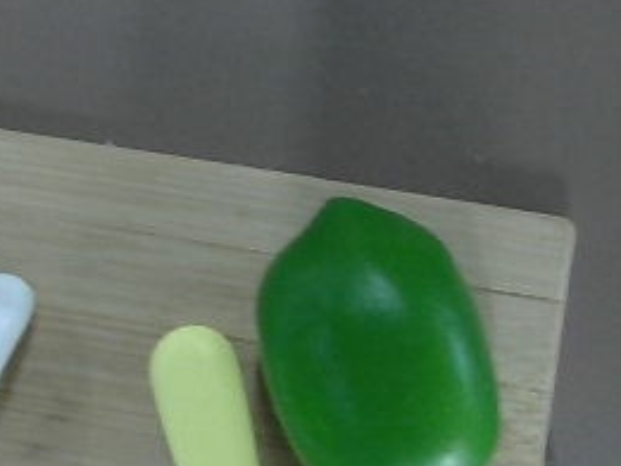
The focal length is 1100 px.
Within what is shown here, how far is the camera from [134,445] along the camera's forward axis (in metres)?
0.284

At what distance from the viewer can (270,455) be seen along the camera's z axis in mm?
278

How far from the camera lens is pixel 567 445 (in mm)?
285

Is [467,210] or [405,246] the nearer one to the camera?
[405,246]

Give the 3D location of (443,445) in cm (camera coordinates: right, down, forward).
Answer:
(2.8, 4.5, 23.2)

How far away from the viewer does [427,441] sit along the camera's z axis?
231mm

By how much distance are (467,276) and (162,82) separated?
0.314ft

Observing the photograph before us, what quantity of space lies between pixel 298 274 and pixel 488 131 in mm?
78

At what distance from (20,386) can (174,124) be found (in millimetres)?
78

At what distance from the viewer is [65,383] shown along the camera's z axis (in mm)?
285

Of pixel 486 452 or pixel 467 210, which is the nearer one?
pixel 486 452

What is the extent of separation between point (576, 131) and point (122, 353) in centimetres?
12.9

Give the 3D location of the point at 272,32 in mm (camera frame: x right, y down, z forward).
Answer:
(-10, -53, 289)

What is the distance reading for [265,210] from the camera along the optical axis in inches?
10.92

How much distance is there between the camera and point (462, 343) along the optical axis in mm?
233

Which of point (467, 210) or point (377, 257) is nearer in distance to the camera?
point (377, 257)

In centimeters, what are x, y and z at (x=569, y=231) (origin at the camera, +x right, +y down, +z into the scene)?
(6.4, 0.0, 26.9)

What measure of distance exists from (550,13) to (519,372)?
93 millimetres

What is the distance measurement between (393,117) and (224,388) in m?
0.082

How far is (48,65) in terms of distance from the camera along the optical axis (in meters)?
0.296

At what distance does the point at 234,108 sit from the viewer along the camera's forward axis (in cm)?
29.1
